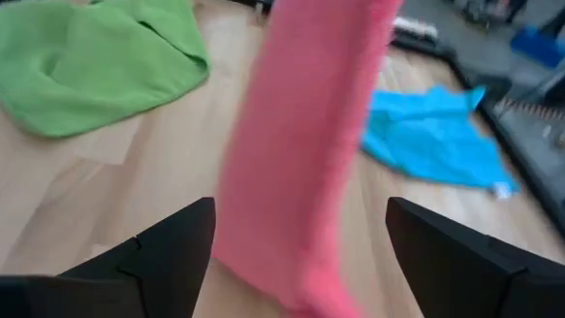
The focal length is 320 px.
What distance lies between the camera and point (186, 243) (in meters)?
0.08

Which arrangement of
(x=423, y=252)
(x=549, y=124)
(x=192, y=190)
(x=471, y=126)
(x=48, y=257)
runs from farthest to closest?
(x=549, y=124) → (x=471, y=126) → (x=192, y=190) → (x=48, y=257) → (x=423, y=252)

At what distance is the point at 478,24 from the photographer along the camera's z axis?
3.70 metres

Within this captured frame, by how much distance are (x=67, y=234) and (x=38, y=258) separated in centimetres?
2.3

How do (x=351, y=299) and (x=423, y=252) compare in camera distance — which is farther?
(x=351, y=299)

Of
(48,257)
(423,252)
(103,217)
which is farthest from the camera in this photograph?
(103,217)

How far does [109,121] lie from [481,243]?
1.092ft

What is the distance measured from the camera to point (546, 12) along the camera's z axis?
380.1 cm

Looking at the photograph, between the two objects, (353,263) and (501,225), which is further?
(501,225)

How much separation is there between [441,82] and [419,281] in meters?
0.61

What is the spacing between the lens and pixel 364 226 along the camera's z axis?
32.8 centimetres

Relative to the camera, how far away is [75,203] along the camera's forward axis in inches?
10.00

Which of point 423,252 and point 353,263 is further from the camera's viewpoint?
point 353,263

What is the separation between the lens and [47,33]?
343mm

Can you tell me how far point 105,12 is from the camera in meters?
0.35

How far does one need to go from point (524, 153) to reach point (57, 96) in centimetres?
62.6

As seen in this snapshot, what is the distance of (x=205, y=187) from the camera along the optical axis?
30.1cm

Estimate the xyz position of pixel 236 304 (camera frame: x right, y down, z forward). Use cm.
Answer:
(-3.5, 11.2, 24.2)

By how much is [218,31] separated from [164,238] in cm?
48.0

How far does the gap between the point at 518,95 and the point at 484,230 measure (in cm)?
309.3

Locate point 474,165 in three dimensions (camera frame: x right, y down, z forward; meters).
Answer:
(0.269, 0.009, 0.444)

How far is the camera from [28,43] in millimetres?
334

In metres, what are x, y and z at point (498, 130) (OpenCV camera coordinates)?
(0.356, -0.047, 0.520)
